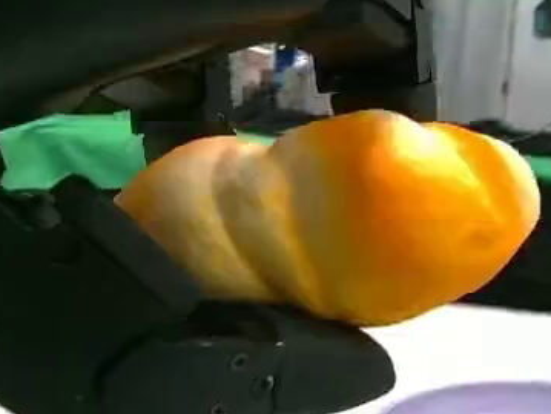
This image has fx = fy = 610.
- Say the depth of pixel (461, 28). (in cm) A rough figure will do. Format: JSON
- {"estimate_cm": 180}
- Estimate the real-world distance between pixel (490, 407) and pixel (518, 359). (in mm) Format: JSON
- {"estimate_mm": 110}
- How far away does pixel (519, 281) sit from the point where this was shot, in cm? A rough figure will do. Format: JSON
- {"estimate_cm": 71}
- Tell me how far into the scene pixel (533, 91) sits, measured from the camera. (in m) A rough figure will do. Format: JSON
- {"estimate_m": 1.79}
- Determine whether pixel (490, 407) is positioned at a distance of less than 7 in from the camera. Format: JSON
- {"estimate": false}
